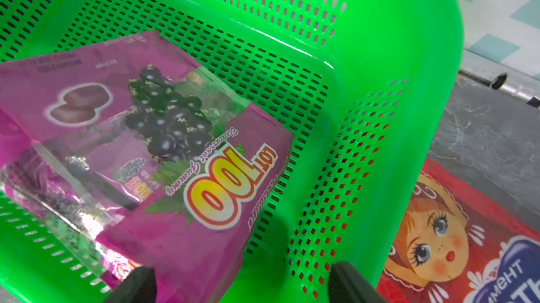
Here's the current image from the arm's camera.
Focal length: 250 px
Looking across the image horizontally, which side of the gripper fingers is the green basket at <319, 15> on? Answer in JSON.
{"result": "right"}

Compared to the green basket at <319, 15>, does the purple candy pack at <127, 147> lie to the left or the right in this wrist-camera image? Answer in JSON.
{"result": "left"}

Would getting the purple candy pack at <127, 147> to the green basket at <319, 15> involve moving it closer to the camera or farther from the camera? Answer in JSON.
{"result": "farther"}

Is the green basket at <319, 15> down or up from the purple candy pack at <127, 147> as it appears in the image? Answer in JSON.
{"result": "up"}

